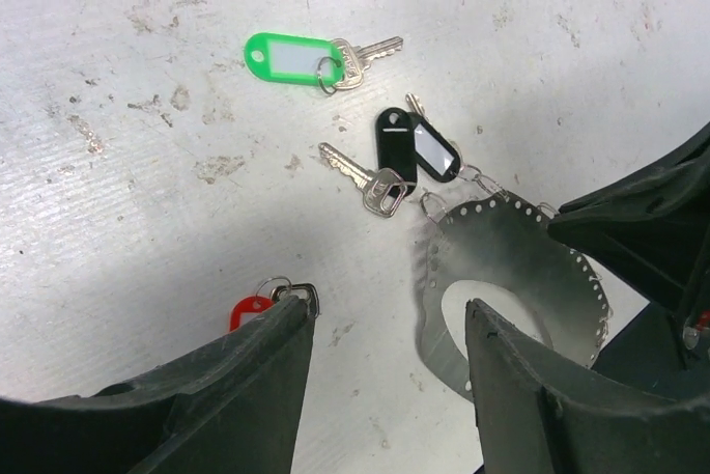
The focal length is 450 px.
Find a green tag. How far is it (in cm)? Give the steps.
Position in the image: (285, 57)
Endpoints: (243, 53), (341, 66)
Apparent size = sqrt((341 - 243)^2 + (66 - 53)^2) = 99 px
True size: about 4.7 cm
Depth = focal length * true size / apparent size = 450 * 4.7 / 99 = 21.4 cm
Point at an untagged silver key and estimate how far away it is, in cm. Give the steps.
Position in the image: (374, 182)
Endpoints: (328, 164), (401, 200)
Apparent size = sqrt((401 - 328)^2 + (200 - 164)^2) = 81 px
True size: about 4.5 cm
Depth = focal length * true size / apparent size = 450 * 4.5 / 81 = 25.0 cm
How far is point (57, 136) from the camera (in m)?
0.170
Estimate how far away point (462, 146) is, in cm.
27.4
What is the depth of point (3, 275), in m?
0.162
